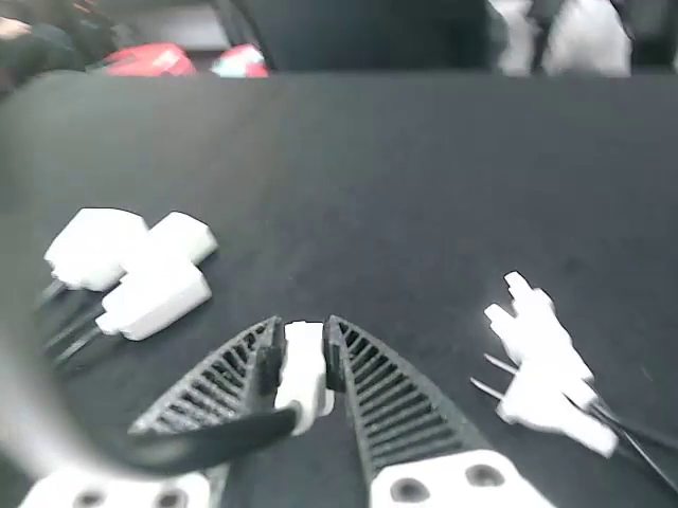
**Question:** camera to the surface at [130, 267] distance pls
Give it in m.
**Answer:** The distance from the camera to the surface at [130, 267] is 0.293m.

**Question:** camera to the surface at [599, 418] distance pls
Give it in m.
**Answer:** The distance from the camera to the surface at [599, 418] is 0.183m.

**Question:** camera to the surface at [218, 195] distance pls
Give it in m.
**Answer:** The distance from the camera to the surface at [218, 195] is 0.341m.

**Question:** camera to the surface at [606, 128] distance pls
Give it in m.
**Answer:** The distance from the camera to the surface at [606, 128] is 0.298m.

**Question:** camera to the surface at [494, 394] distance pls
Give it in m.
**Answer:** The distance from the camera to the surface at [494, 394] is 0.200m.

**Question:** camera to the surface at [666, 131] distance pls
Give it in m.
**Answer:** The distance from the camera to the surface at [666, 131] is 0.284m.

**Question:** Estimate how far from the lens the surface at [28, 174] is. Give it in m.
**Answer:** Seen from the camera, the surface at [28, 174] lies at a depth of 0.429m.

